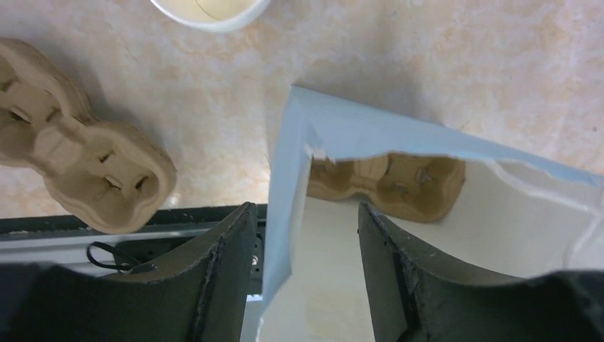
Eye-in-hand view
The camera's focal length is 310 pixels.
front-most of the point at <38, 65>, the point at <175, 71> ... the point at <38, 65>
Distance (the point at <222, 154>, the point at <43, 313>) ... 14.2 inches
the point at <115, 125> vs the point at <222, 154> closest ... the point at <115, 125>
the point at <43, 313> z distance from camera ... 1.3 inches
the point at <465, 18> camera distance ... 14.0 inches
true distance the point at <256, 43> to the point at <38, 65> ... 8.0 inches
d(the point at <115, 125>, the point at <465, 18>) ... 15.9 inches
